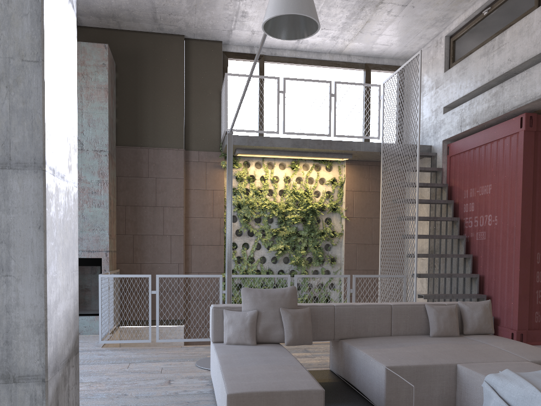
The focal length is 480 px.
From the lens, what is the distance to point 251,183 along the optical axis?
29.9 feet

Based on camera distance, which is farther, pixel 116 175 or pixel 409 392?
pixel 116 175

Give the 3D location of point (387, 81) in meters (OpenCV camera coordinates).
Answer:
(1.95, -2.01, 8.40)

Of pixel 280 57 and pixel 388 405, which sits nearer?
pixel 388 405

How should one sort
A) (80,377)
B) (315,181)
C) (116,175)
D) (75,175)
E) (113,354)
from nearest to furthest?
(75,175)
(80,377)
(113,354)
(116,175)
(315,181)

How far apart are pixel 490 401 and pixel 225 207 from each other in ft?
21.0

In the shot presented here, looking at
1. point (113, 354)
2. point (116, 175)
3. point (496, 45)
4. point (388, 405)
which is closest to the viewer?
point (388, 405)

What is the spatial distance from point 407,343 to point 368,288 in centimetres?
472

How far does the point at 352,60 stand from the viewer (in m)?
9.71

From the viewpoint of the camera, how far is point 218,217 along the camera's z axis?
8820 mm

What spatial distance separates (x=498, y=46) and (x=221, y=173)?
4764 millimetres

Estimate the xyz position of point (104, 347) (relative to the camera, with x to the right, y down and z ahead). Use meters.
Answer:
(-2.27, 1.97, 6.37)

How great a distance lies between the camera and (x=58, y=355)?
68.8 inches

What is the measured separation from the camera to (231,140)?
18.8ft

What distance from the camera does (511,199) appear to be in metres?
6.67

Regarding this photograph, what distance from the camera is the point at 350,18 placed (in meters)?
8.30

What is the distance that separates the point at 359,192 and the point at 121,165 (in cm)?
438

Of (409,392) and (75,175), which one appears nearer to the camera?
(75,175)

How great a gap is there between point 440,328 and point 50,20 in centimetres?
435

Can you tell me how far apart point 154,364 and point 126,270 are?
10.5 ft

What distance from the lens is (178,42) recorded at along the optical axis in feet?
29.2

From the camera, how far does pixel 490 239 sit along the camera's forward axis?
23.1ft

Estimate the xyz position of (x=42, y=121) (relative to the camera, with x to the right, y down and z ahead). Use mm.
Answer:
(-771, -273, 1685)
